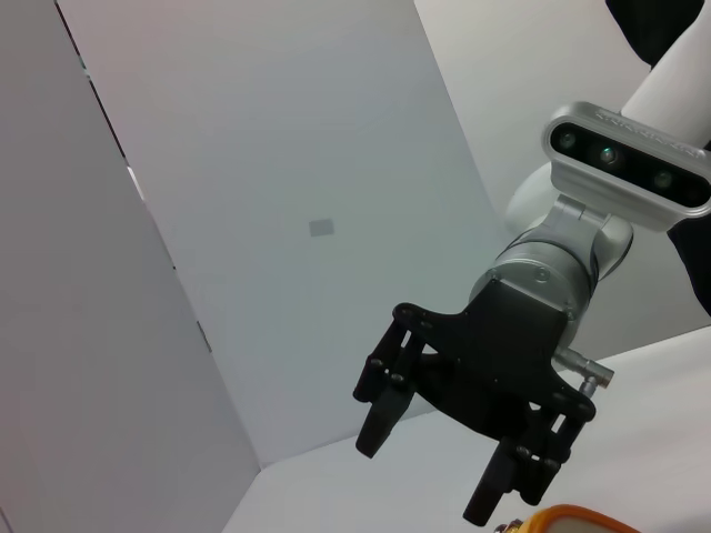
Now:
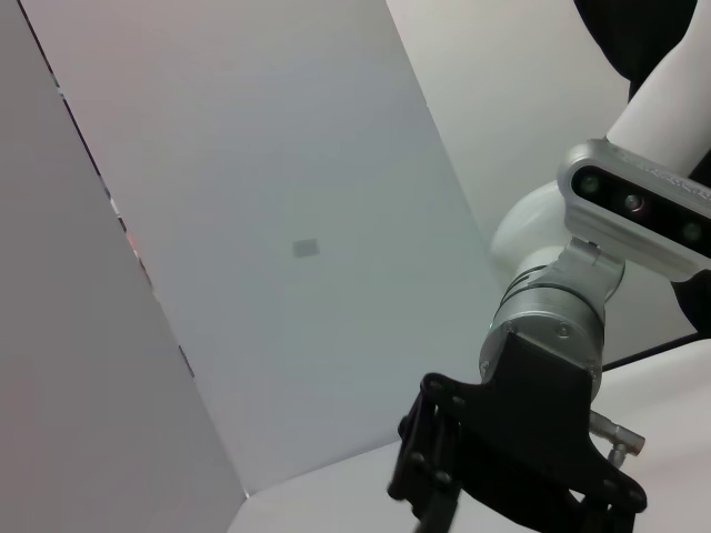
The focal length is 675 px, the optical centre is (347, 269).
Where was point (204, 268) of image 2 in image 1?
[224, 247]
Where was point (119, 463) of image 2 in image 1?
[139, 431]
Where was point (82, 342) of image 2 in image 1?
[106, 315]
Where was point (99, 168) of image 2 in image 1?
[124, 150]
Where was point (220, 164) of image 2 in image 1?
[241, 147]
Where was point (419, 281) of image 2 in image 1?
[433, 265]
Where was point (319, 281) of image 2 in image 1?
[335, 263]
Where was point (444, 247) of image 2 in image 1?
[459, 231]
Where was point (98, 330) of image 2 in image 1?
[121, 304]
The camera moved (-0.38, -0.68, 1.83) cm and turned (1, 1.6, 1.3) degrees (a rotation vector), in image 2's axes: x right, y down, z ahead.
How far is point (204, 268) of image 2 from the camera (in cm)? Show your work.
Match in image 1: (224, 247)
Lens distortion: small
Without the rotation = (224, 247) rotated by (-1, -1.6, -1.3) degrees = (204, 262)
Shift in y = 262 − 268 = -6 px, too small to triangulate
Depth ≈ 84.2 cm
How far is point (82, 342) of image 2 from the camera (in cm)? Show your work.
Match in image 1: (106, 315)
Lens distortion: small
Without the rotation = (106, 315) rotated by (-1, -1.6, -1.3) degrees = (85, 333)
Shift in y = 333 − 342 = -9 px, too small to triangulate
Depth ≈ 67.3 cm
